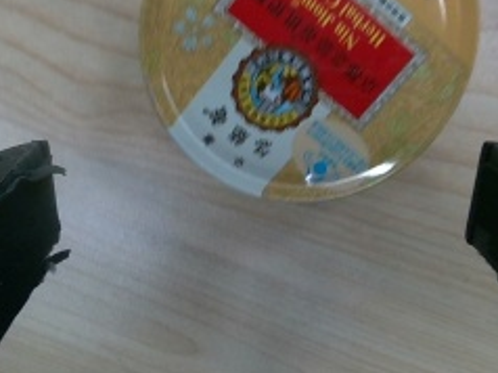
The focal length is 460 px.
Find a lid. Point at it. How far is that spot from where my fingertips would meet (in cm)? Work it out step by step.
Where the fingertips would meet: pixel (261, 160), depth ≈ 11.2 cm
Lid: pixel (310, 24), depth ≈ 9.1 cm
Ahead = object depth − fingertip depth = 9.1 − 11.2 = -2.1 cm
Right of the fingertips ≈ 0.8 cm
Down from the fingertips ≈ -2.8 cm
Straight-line distance = √(ahead² + right² + down²) = √((-2.1)² + 0.8² + (-2.8)²) = 3.6 cm
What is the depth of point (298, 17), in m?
0.090
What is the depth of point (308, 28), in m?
0.091
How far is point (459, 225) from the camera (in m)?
0.132
